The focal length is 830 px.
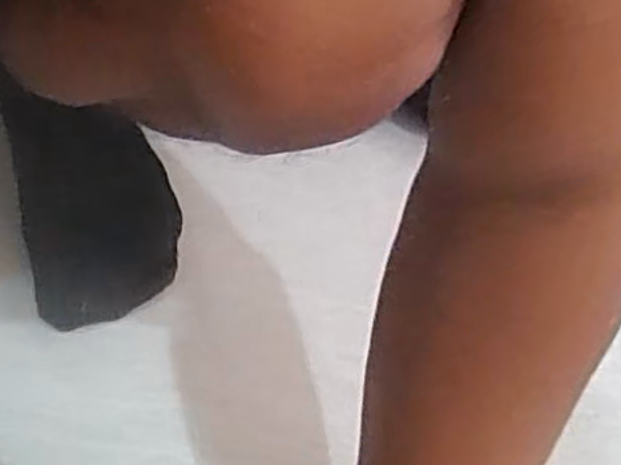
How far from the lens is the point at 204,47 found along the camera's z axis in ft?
0.760

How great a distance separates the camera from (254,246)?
55.8 centimetres

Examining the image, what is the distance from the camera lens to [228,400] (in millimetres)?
506

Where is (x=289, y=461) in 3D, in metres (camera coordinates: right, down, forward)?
(-0.014, 0.136, 0.495)

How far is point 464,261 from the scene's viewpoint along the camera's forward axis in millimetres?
311

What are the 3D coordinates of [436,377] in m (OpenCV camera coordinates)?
(0.043, 0.054, 0.322)

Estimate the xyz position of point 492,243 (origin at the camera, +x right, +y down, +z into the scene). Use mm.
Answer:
(57, 5, 304)

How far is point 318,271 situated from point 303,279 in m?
0.011

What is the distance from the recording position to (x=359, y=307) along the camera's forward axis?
524 millimetres

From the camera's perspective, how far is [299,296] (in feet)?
1.787

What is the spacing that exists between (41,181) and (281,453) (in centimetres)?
23.4

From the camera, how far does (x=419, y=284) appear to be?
0.330 metres

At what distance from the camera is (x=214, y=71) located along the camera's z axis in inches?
9.25

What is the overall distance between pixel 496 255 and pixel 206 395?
0.253 m

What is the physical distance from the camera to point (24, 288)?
50.5cm
